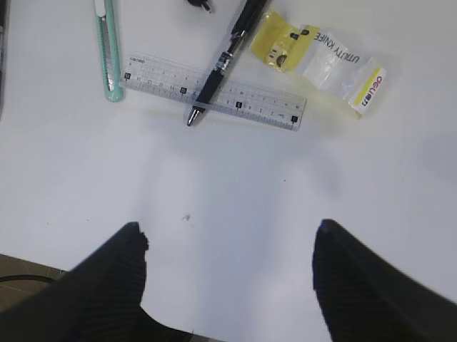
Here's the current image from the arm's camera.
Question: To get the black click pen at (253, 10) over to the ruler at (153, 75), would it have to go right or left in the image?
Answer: left

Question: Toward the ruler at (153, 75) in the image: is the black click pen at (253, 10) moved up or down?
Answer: down

